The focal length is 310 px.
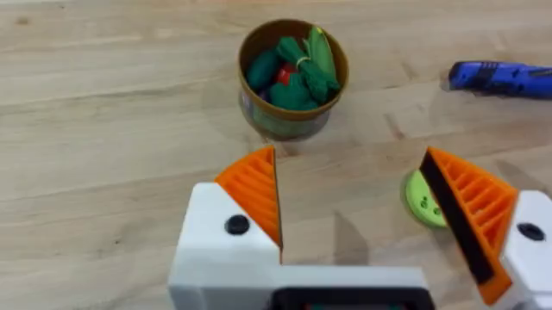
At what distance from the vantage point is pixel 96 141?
35.0cm

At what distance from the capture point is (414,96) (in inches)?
16.29

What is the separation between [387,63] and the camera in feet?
1.414

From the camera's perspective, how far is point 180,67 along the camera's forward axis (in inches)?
15.50

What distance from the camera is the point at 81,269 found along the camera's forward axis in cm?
30.6

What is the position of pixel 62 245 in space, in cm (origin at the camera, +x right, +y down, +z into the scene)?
(-20.9, 8.7, 31.0)

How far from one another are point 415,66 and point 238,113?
0.256 m

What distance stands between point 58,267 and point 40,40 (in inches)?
10.76

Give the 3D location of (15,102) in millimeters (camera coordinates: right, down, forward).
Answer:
(-294, -64, 359)

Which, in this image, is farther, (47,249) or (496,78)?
(496,78)

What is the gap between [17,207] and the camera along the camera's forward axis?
319 millimetres

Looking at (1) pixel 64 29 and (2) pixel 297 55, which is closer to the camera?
(2) pixel 297 55

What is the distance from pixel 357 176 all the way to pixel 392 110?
104 mm

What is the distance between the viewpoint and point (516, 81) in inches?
15.99

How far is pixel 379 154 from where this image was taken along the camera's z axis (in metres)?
0.375

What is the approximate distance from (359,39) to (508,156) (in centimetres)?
24.9

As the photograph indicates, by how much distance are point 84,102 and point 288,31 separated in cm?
24.8

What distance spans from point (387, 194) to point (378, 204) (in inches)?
0.69

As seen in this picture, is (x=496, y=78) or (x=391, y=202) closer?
(x=391, y=202)

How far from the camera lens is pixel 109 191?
0.332 metres

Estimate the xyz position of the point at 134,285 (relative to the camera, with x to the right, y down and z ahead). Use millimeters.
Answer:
(-136, 125, 307)
